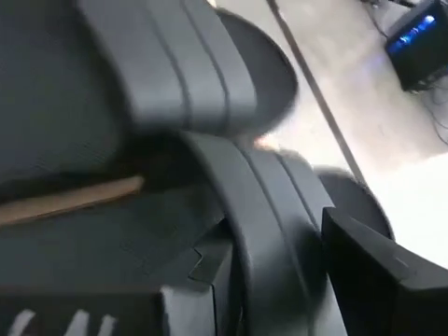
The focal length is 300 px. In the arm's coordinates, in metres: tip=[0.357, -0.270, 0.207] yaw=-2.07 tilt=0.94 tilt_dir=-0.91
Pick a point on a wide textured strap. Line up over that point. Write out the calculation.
Wide textured strap: pixel (273, 196)
Spot straight below the gripper: (289, 220)
Offset right in the picture ≈ -0.012 m
Offset up in the picture ≈ 0.004 m
Picture right, in the arm's axes = (cos(yaw), sin(yaw)) = (cos(-2.07), sin(-2.07)) = (-0.479, -0.878)
Picture up, in the arm's axes = (-sin(yaw), cos(yaw)) = (0.878, -0.479)
Move = offset right · picture right + offset up · picture up = -0.012 · (-0.479, -0.878) + 0.004 · (0.878, -0.479) = (0.009, 0.009) m
Target = tip + move = (0.357, -0.270) + (0.009, 0.009) = (0.366, -0.261) m
Length of the move = √(0.009² + 0.009²) = 0.013 m
Lined up before the move (within 0.02 m)? 0.013 < 0.02, so yes
